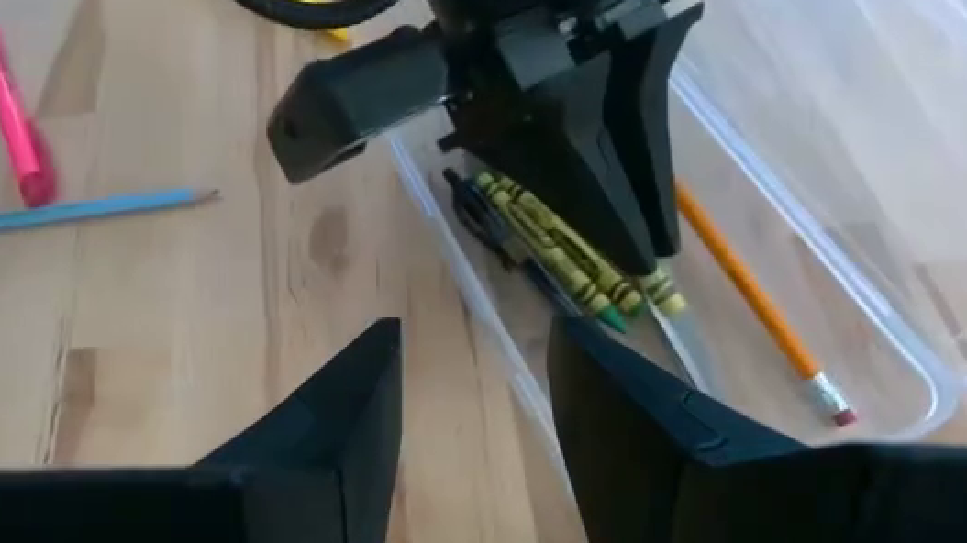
[request] How much should the claw move across and up or down to aim at the orange pencil at (832, 400)?
[A] left 14.3 centimetres; down 7.6 centimetres [B] left 14.3 centimetres; up 7.6 centimetres [C] right 14.3 centimetres; up 7.6 centimetres [D] right 14.3 centimetres; down 7.6 centimetres
[reply] [D] right 14.3 centimetres; down 7.6 centimetres
[request] How far ahead of your fingertips is the pink highlighter, counting only the way the gripper faces?
[A] 3.6 centimetres [B] 6.2 centimetres [C] 17.6 centimetres [D] 10.4 centimetres
[reply] [C] 17.6 centimetres
[request] I need the distance from the fingertips to the light blue pencil at (131, 202).
[A] 34.4 centimetres [B] 22.2 centimetres [C] 53.2 centimetres [D] 14.4 centimetres
[reply] [B] 22.2 centimetres
[request] Please say if the pink highlighter is on the left or right of the tool.
[A] left [B] right
[reply] [A] left
[request] How far is the orange pencil at (832, 400) from where the picture was taken?
[A] 21.9 centimetres [B] 11.3 centimetres
[reply] [A] 21.9 centimetres
